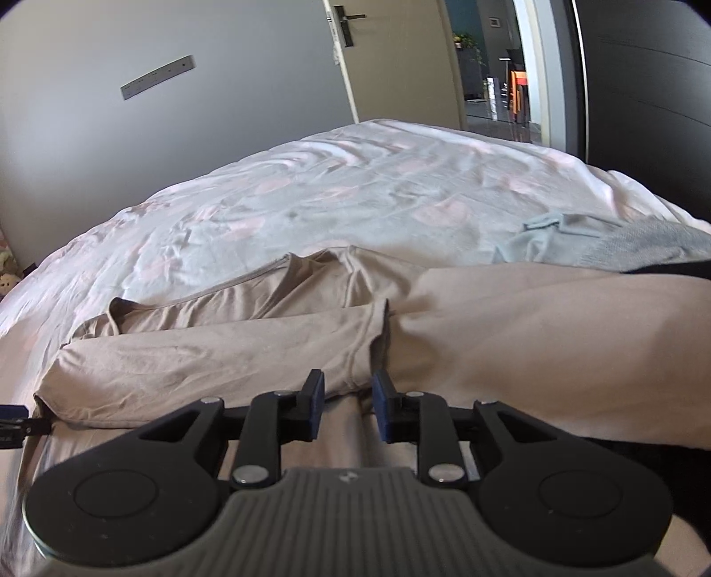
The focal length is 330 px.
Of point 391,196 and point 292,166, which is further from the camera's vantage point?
point 292,166

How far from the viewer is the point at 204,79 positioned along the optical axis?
135.8cm

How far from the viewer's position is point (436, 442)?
0.227 feet

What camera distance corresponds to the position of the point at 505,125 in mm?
2890

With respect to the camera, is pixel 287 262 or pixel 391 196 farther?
pixel 391 196

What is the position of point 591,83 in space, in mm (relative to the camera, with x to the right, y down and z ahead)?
(1049, -946, 924)

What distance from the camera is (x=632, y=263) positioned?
0.16 meters

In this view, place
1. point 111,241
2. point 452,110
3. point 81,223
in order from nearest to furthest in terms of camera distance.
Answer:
point 111,241, point 81,223, point 452,110

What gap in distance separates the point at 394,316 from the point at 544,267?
0.12 m

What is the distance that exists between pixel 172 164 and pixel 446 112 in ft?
5.44

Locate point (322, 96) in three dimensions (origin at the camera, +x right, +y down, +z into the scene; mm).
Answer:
(-154, -1126, 1590)

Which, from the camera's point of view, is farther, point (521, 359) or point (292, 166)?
point (292, 166)

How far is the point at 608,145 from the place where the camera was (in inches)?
40.08

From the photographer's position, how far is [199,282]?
1.238 ft

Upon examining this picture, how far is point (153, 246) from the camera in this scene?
0.53m

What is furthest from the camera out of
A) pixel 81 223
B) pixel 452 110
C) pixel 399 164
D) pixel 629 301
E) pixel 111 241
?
pixel 452 110

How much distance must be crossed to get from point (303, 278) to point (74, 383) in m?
0.29

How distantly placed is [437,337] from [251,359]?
14.3cm

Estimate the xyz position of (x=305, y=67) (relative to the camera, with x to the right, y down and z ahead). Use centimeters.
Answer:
(-24.4, -126.5, 148.2)

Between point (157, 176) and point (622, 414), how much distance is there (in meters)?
1.99

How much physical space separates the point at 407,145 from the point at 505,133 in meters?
2.73

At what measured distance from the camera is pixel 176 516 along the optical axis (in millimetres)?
41

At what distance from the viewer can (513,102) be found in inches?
101.79
